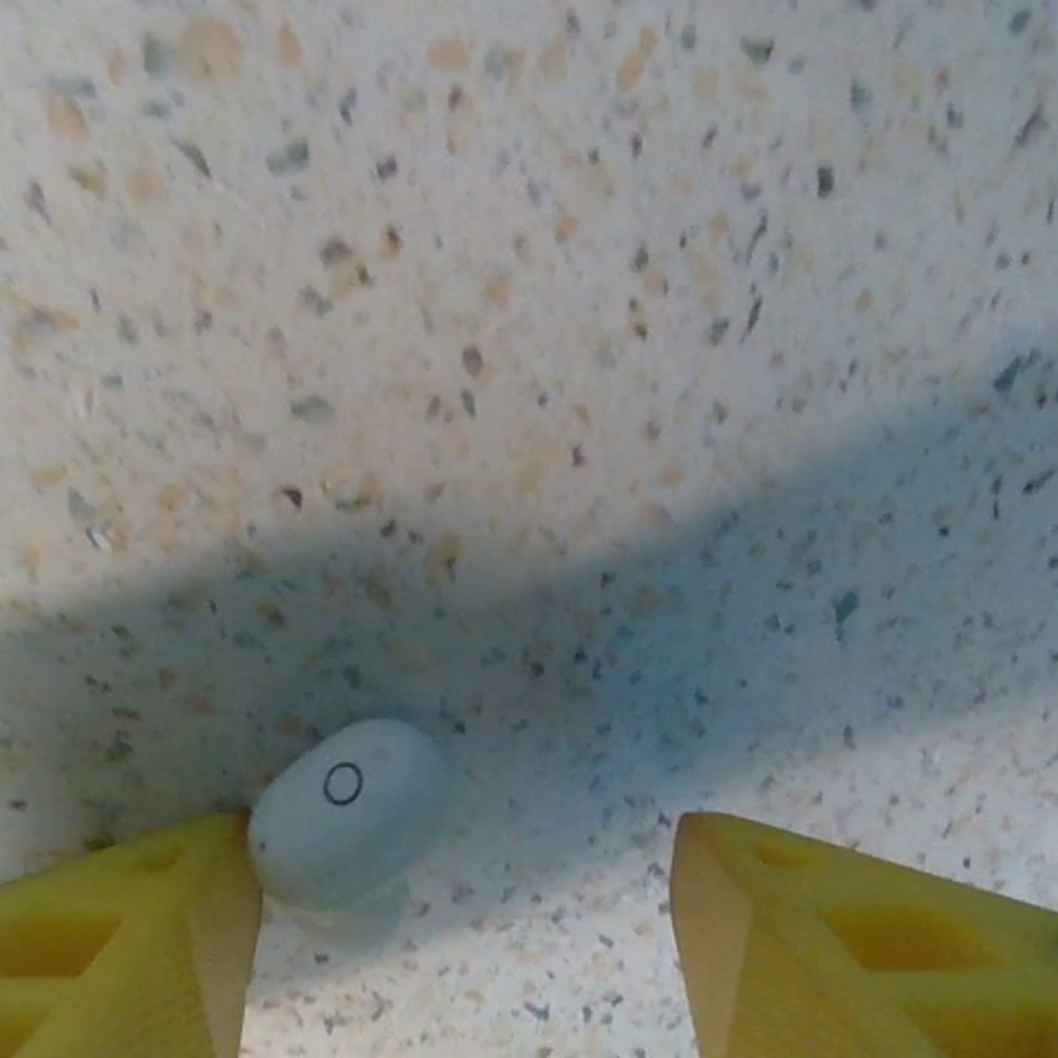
Assuming the camera doesn't move, which way should the small pale rounded earbud @ x=344, y=812 be pushed sideways so it sits in the horizontal centre of the image?
Answer: Right
Is the width of the small pale rounded earbud @ x=344, y=812 small enough for fingers that open to 0.9 centimetres? Return a boolean.
Answer: False
